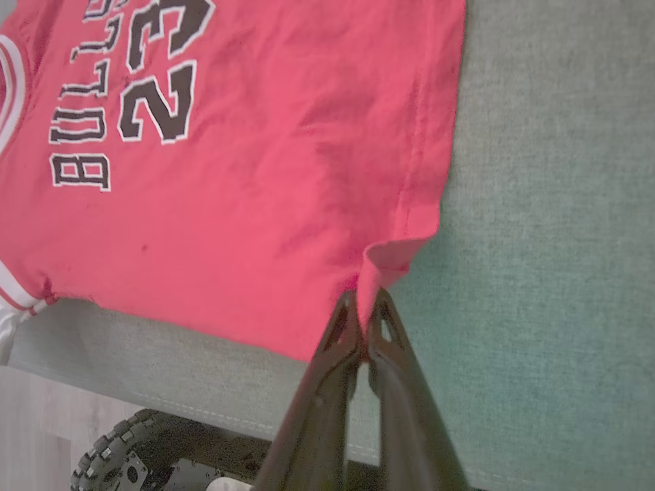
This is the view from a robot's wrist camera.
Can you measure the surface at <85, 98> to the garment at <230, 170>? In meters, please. roughly 0.163 m
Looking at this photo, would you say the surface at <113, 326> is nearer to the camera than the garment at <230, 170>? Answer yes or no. no
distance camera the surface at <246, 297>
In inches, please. roughly 6.4 in
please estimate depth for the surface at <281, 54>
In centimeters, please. roughly 17.3 cm
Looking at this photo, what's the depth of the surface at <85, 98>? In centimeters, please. roughly 26.0 cm
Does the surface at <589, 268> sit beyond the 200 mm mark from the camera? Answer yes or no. no
